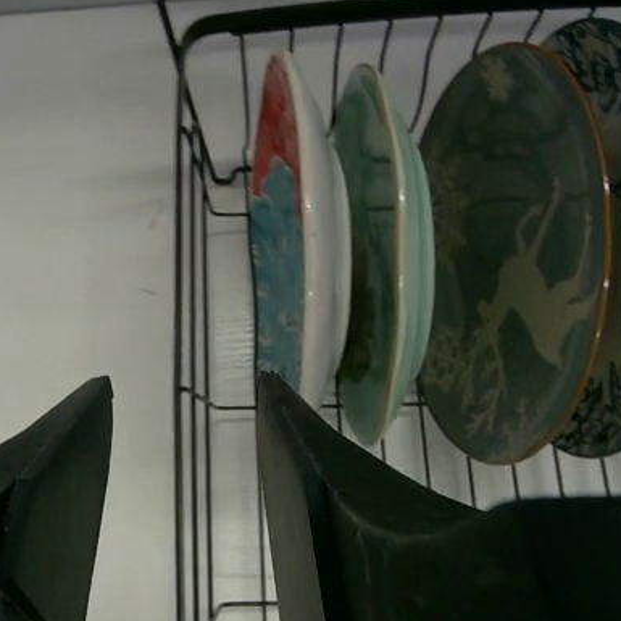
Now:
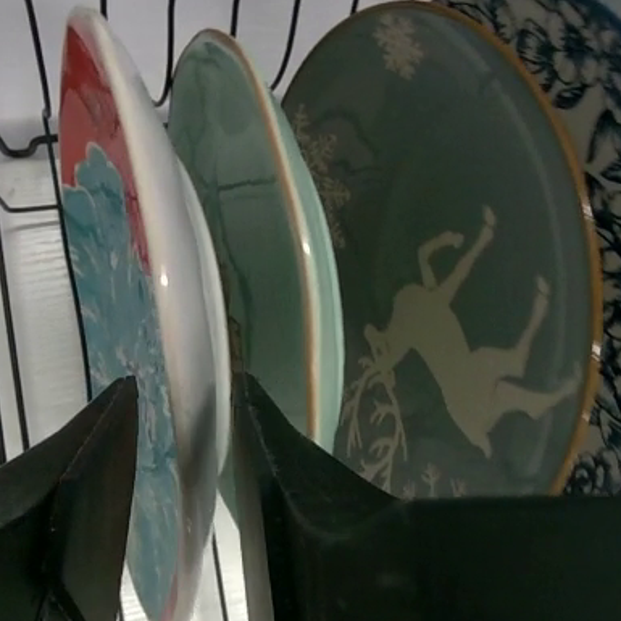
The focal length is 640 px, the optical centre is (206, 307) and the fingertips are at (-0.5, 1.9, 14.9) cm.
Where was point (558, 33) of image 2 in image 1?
[613, 57]
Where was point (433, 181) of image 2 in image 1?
[522, 170]
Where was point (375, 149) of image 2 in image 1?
[484, 160]
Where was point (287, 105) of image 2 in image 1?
[425, 142]
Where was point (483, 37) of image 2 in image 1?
[553, 64]
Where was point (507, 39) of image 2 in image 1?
[583, 71]
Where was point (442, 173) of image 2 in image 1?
[527, 162]
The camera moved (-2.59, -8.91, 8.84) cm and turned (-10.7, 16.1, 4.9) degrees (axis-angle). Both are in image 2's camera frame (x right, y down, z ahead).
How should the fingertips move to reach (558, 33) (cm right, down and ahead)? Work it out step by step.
In image 1: (613, 57)
Lens distortion: small
Corrected for the turn = (613, 57) rotated by (10.7, -16.1, -4.9) degrees = (393, -78)
Parallax in x = 393 - 558 = -165 px
Pixels from centre = 393 - 206 = 187 px
Depth = (focal length * move right - pixels from centre * move ahead) / parallax = (640 * (-2.59) - 187 * 8.84) / (-165) = (-1657.6 - 1653.08) / (-165) = -3310.68 / (-165) = 20.1 cm
Right of the camera: about 11.2 cm
Down from the camera: about -8.8 cm
From the fingertips = (right, down, depth) - fingertips = (11.2, -8.8, 20.1) - (-0.5, 1.9, 14.9) = (11.7, -10.7, 5.2) cm
Between the fingers? no
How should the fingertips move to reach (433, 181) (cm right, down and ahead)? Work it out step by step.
In image 1: (522, 170)
Lens distortion: small
Corrected for the turn = (522, 170) rotated by (10.7, -16.1, -4.9) degrees = (316, 38)
Parallax in y = 38 - 181 = -143 px
Pixels from centre = 38 - 307 = -269 px
Depth = (focal length * move down - pixels from centre * move ahead) / parallax = (640 * (-8.91) - (-269) * 8.84) / (-143) = (-5702.4 - (-2377.96)) / (-143) = -3324.44 / (-143) = 23.2 cm
Right of the camera = (x - centre x) * depth / focal length = (433 - 206) * 23.2 / 640 = 8.2 cm
Down from the camera = (y - centre y) * depth / focal length = (181 - 307) * 23.2 / 640 = -4.6 cm
From the fingertips = (right, down, depth) - fingertips = (8.2, -4.6, 23.2) - (-0.5, 1.9, 14.9) = (8.7, -6.5, 8.3) cm
Between the fingers? no
